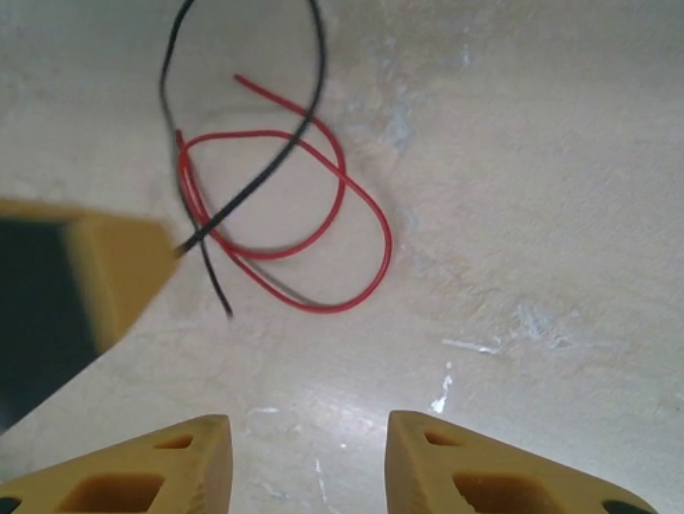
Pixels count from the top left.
Pixel (508, 82) lies at roughly 24.0 centimetres from the camera.
Pixel (61, 77) is at a depth of 35.8 centimetres.
Between pixel (232, 303) and pixel (418, 84), the nearer to the camera turns out to be pixel (418, 84).
In camera coordinates, pixel (103, 481) has a depth of 7.1 centimetres.
In camera coordinates, pixel (594, 366) has a depth of 23.4 centimetres.
Relative to the camera, pixel (577, 414) sits at a depth of 23.8 centimetres.
